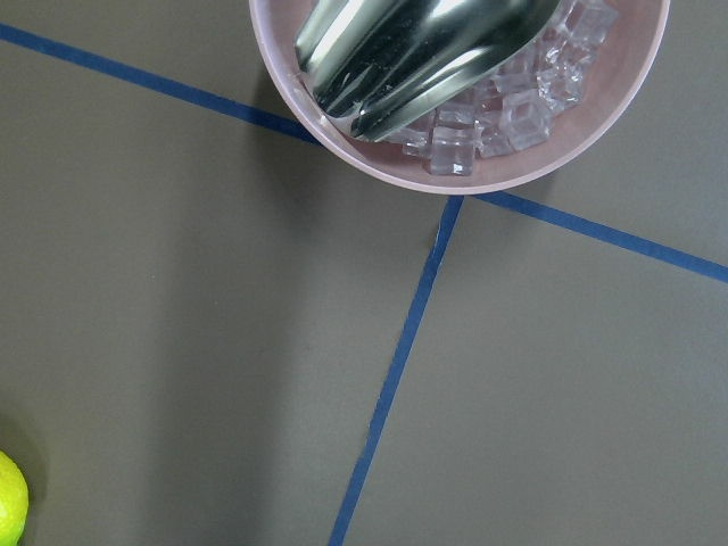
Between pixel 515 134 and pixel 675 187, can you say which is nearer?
pixel 515 134

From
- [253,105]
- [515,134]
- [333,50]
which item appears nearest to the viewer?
[333,50]

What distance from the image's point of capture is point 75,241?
0.36 m

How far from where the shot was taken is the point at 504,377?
37.0 centimetres

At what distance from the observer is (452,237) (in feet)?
1.18

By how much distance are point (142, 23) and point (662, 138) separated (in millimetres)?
352

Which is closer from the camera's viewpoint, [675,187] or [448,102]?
[448,102]

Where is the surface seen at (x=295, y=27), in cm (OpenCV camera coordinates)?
(-3.8, -13.3, 28.7)

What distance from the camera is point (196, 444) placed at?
378 millimetres

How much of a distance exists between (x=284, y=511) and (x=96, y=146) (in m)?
0.29

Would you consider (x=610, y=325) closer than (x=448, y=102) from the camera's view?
No

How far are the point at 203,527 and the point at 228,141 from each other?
27.8 cm

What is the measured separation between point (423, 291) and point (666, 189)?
0.18 metres

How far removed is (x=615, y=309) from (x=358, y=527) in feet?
0.79

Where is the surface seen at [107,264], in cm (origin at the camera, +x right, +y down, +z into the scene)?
(-17.8, -0.5, 36.4)

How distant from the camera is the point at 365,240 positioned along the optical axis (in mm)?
360

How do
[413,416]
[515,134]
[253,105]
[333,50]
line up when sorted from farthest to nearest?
[413,416]
[253,105]
[515,134]
[333,50]

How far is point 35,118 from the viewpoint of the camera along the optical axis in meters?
0.35

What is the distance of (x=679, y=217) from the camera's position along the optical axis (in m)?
0.36

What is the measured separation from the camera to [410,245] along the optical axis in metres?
0.36

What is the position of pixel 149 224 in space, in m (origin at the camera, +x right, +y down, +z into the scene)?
(-0.148, -0.032, 0.360)

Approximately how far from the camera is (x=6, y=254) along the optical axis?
363 mm

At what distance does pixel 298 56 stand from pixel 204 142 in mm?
105
